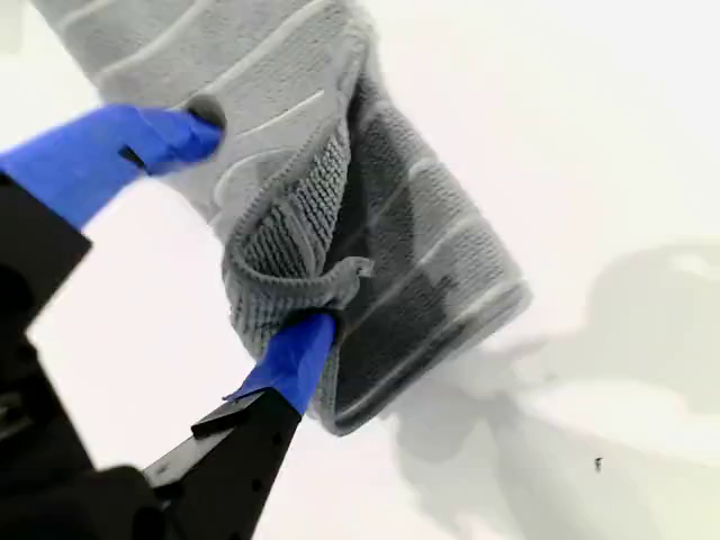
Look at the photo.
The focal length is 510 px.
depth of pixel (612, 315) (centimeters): 17.8
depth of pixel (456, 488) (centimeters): 21.0
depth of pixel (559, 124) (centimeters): 16.9
